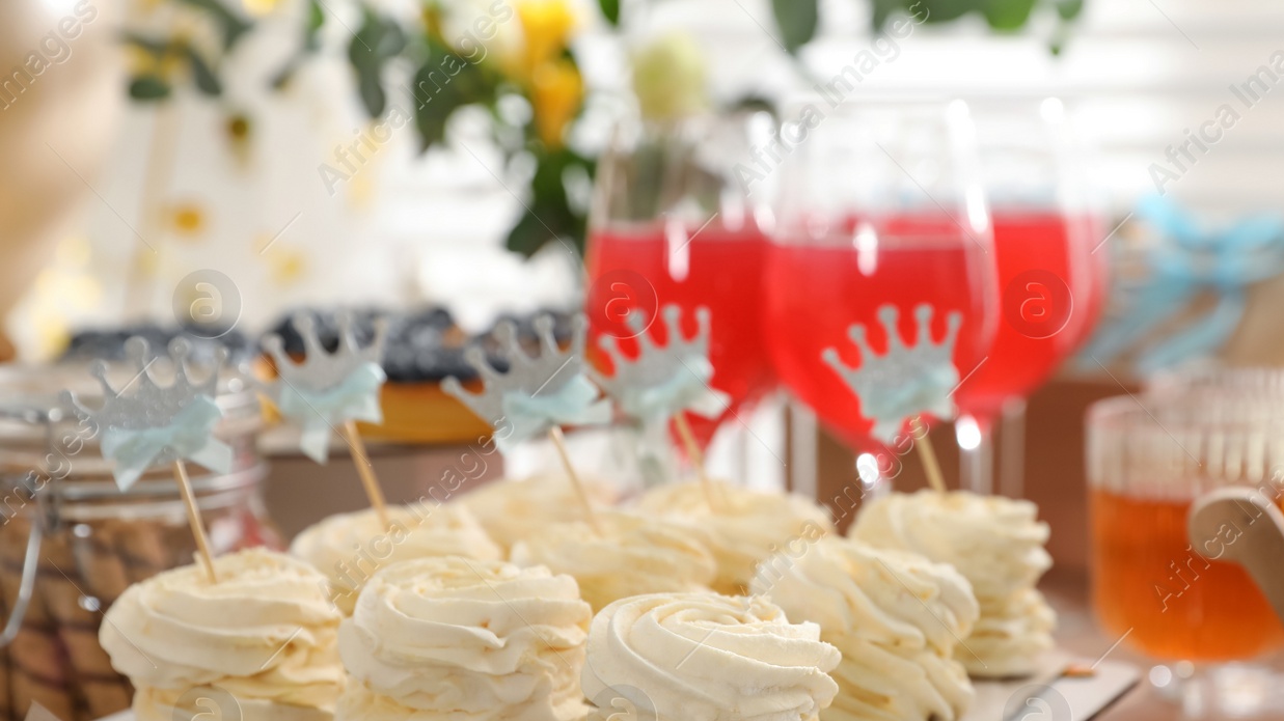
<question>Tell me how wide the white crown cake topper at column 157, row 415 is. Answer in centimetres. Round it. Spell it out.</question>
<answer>Four centimetres.</answer>
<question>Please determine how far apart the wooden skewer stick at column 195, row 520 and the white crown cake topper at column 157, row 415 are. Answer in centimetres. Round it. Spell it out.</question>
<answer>Three centimetres.</answer>
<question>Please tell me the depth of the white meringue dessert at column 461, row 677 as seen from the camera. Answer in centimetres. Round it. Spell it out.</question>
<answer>Sixty-seven centimetres.</answer>
